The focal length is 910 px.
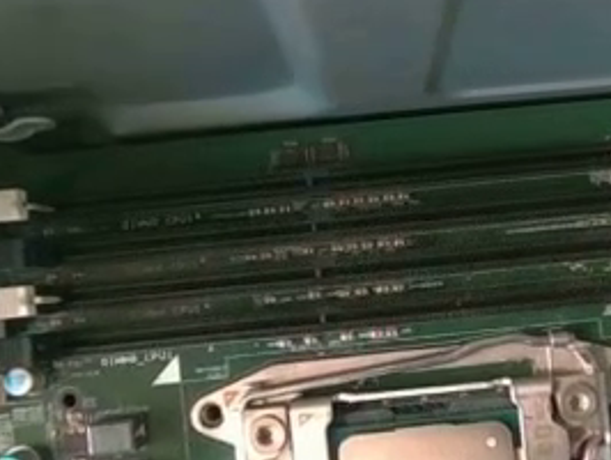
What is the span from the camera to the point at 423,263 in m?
0.20

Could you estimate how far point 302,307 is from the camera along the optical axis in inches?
8.15

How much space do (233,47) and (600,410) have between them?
0.366 ft

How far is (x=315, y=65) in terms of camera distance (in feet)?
0.55

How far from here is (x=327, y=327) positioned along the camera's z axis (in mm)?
203

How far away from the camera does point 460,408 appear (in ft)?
0.66

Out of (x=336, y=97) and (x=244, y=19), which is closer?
(x=244, y=19)

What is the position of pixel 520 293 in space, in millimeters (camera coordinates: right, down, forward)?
(48, 14, 200)

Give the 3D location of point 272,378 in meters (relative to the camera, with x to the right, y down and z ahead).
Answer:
(-0.007, 0.034, 0.208)

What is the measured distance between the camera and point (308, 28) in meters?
0.14

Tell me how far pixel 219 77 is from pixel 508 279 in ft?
0.26

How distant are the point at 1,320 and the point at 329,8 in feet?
0.36

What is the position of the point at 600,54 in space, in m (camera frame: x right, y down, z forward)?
(0.058, -0.034, 0.174)

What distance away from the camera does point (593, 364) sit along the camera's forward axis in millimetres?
196

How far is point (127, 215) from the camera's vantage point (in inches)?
8.30

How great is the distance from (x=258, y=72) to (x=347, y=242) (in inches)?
1.95

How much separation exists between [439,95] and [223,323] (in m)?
0.07

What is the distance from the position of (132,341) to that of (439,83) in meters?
0.09

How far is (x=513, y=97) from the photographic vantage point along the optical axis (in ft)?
0.68
